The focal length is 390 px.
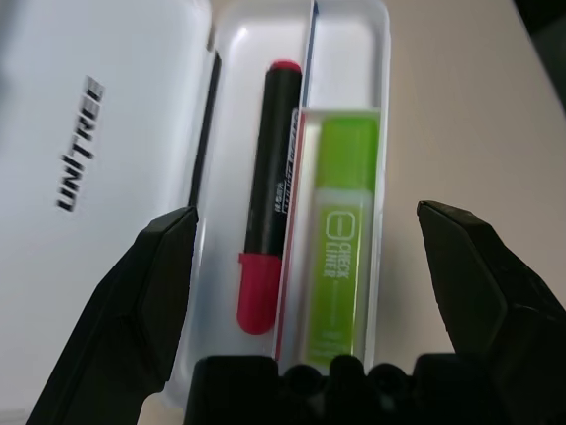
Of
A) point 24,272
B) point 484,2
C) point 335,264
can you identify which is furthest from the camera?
point 484,2

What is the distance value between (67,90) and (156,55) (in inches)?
1.89

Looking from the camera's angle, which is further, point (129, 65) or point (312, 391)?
point (129, 65)

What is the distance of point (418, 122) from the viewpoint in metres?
0.187

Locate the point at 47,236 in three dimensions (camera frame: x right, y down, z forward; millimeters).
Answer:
(-85, 9, 139)

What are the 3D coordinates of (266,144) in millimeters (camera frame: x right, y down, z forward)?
(-8, -32, 180)

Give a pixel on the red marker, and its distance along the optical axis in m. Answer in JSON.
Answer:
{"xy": [267, 197], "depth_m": 0.174}

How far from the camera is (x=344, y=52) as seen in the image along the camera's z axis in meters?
0.201

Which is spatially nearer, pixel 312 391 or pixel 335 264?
pixel 312 391

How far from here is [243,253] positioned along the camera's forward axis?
172mm

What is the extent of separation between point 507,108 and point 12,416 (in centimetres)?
23.2

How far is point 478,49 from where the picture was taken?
0.193 metres

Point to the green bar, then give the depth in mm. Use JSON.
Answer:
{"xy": [342, 263], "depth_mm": 164}

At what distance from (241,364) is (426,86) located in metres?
0.172

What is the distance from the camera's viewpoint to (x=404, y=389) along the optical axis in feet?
0.200

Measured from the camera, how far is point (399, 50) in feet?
0.654

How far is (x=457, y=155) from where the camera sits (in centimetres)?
18.0

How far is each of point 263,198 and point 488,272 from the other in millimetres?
106

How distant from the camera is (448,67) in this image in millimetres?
193
